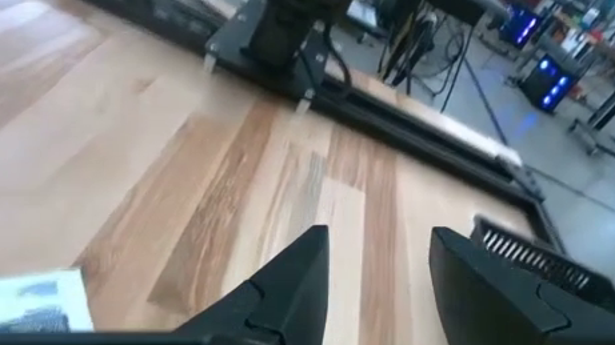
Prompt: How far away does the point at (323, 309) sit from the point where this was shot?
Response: I'd estimate 95 mm.

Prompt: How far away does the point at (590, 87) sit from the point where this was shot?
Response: I'd estimate 4602 mm.

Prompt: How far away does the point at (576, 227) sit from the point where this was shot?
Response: I'd estimate 2632 mm.

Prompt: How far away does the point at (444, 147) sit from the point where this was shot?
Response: I'd estimate 539 mm.

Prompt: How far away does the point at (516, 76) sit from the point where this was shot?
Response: I'd estimate 4741 mm.

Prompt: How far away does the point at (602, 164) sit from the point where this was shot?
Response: I'd estimate 3890 mm.

